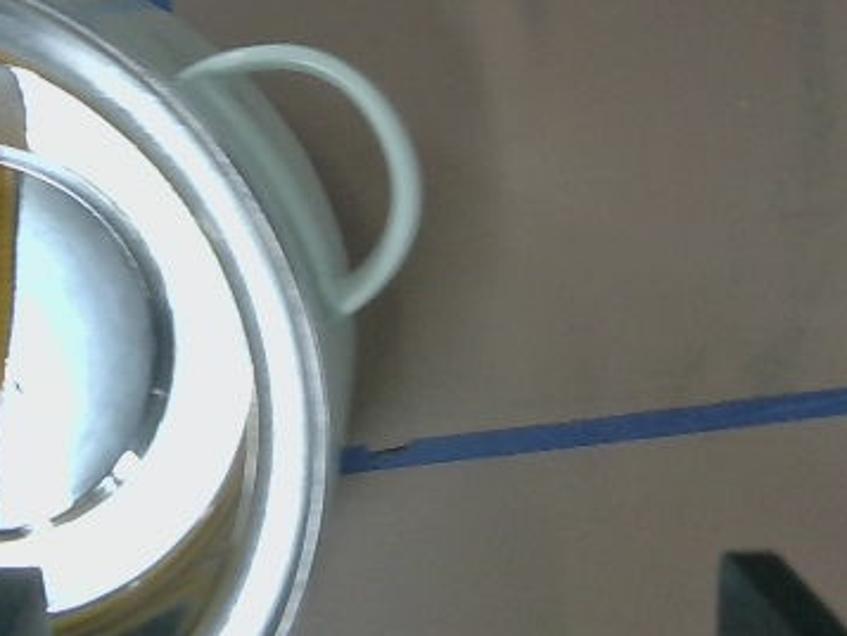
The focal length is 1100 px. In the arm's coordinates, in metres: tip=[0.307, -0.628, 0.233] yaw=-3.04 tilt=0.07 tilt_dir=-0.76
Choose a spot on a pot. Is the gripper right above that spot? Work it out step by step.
Pot: at (107, 84)
Spot straight below the gripper: (364, 315)
Offset right in the image ~ -0.059 m
Offset up in the image ~ 0.078 m
Image right, in the arm's axes = (cos(yaw), sin(yaw)) = (cos(-3.04), sin(-3.04)) = (-0.995, -0.101)
Image up, in the arm's axes = (-sin(yaw), cos(yaw)) = (0.101, -0.995)
Move = offset right * image right + offset up * image up = -0.059 * (-0.995, -0.101) + 0.078 * (0.101, -0.995) = (0.067, -0.072) m
Target = tip + move = (0.307, -0.628) + (0.067, -0.072) = (0.374, -0.700) m
Distance to move = sqrt(0.067**2 + (-0.072)**2) = 0.098 m
Lined up (within 0.02 m)? 0.098 >= 0.02, so no
